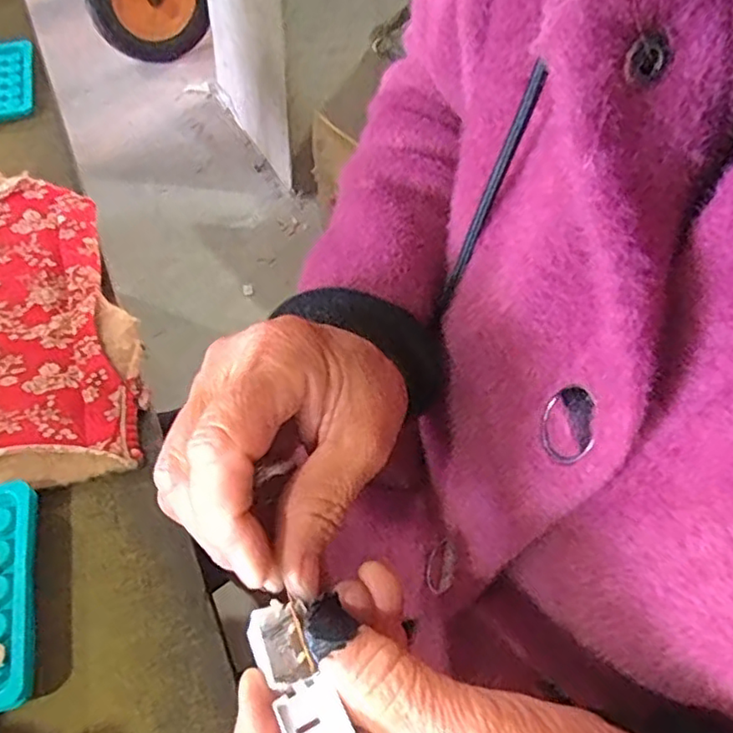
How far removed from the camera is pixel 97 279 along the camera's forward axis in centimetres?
36.0

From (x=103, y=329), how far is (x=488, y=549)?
0.23 meters

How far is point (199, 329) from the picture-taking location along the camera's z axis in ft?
3.96

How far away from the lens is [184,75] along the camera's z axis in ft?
5.50

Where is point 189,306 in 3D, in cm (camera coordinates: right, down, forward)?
(-34.5, -11.6, 122.6)

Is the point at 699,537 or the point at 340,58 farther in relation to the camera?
the point at 340,58

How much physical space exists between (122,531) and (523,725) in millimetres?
195

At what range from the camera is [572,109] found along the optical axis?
166mm

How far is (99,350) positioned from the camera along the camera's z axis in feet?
1.08

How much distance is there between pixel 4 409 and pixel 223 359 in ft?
0.50

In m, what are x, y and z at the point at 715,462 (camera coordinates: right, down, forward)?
(0.104, 0.029, 0.198)

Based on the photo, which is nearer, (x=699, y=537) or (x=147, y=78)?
(x=699, y=537)

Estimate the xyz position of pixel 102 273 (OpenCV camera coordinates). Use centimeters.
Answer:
(-15.4, -5.4, 36.7)

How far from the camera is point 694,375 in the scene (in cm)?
20.5

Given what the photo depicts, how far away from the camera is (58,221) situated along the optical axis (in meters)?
0.39

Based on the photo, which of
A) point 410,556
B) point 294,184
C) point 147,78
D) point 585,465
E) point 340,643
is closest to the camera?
point 340,643

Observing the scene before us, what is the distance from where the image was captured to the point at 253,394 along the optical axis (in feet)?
0.68

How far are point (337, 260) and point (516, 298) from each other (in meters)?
0.10

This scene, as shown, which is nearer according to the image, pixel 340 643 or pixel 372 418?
pixel 340 643

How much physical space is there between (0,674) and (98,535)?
6.8 centimetres

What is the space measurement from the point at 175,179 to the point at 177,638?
1.35 metres

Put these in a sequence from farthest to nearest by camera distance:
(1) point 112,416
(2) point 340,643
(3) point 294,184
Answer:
(3) point 294,184, (1) point 112,416, (2) point 340,643

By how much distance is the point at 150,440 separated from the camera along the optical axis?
0.31 meters
